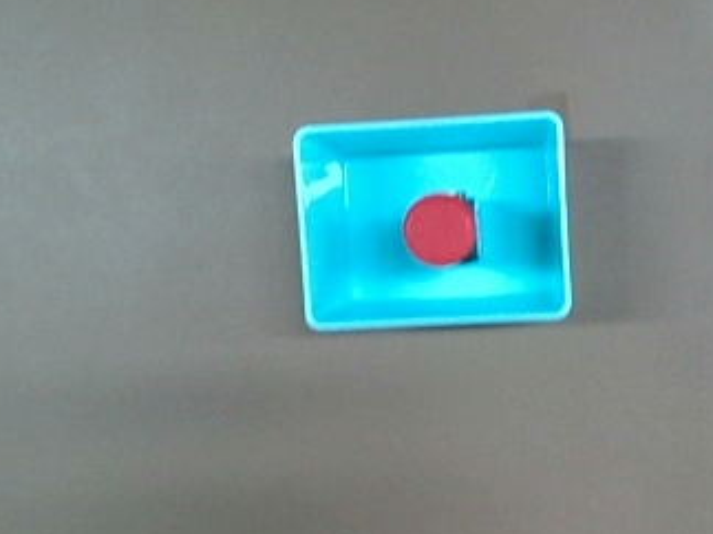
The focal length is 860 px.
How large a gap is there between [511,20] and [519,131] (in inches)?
3.29

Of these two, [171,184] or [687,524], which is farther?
[171,184]

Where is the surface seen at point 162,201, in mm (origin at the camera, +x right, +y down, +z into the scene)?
(-118, -40, 565)

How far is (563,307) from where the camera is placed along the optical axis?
439 millimetres

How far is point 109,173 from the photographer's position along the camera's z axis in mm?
572

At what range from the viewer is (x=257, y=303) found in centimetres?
55.3

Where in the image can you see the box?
(544, 230)

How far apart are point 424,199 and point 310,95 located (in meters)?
0.13

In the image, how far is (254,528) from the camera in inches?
22.04

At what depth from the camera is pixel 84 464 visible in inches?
23.00

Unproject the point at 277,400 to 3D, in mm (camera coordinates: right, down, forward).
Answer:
(-49, 85, 553)

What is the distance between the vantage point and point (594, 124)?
50.2 cm

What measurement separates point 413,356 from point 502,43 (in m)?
0.20

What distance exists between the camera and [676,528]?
0.50 metres

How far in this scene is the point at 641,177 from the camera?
0.50 m

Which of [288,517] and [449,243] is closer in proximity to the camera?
[449,243]

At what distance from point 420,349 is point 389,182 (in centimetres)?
10.5
